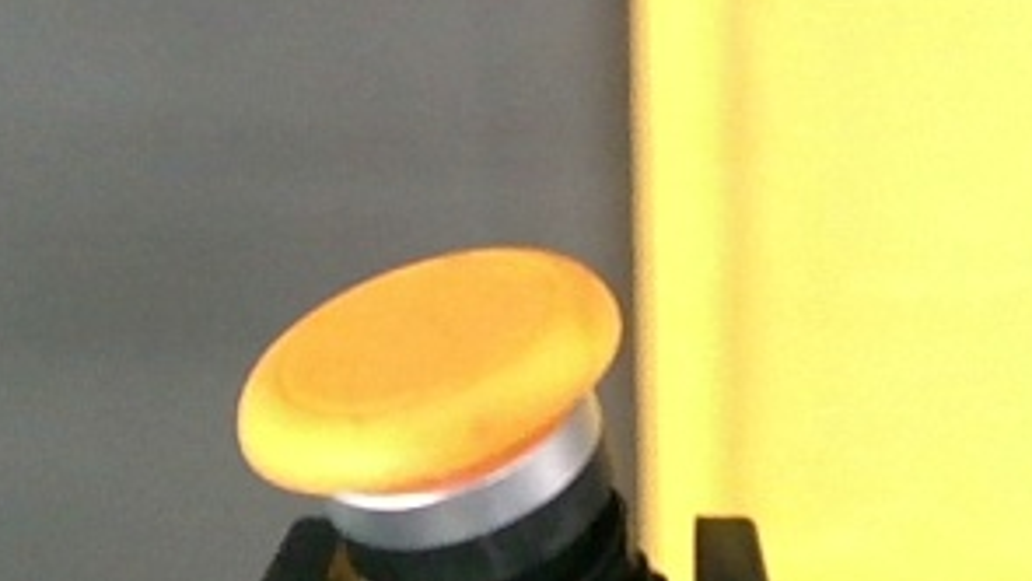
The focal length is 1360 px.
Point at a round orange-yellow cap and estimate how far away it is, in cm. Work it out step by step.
Location: (435, 372)
Opposite edges: (238, 442), (620, 315)
Size in pixels = √((620 - 238)² + (442 - 315)²) = 403 px
Actual size ≈ 4.1 cm
Depth = focal length × actual size / size in pixels = 1360 × 4.1 / 403 = 13.8 cm
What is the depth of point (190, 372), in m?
0.476
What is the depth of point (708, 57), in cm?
41.1
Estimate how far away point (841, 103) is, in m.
0.426
